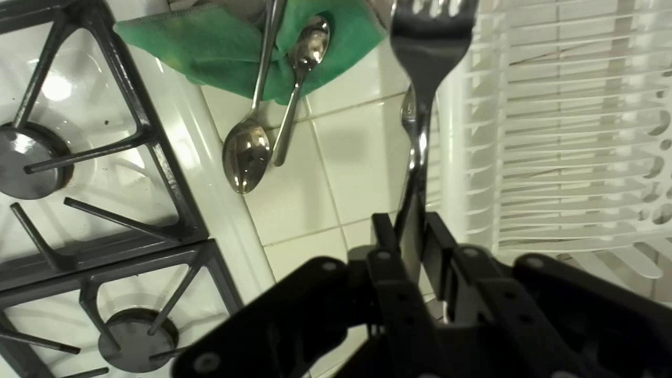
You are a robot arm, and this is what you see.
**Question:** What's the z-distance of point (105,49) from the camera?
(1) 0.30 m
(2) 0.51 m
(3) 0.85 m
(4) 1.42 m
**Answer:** (1) 0.30 m

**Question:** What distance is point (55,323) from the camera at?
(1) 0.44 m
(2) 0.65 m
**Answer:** (1) 0.44 m

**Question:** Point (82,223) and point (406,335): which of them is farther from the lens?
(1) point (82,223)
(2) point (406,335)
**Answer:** (1) point (82,223)

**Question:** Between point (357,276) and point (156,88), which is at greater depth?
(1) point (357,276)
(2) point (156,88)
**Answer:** (2) point (156,88)

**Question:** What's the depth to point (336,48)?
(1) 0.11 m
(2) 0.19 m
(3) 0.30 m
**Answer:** (3) 0.30 m

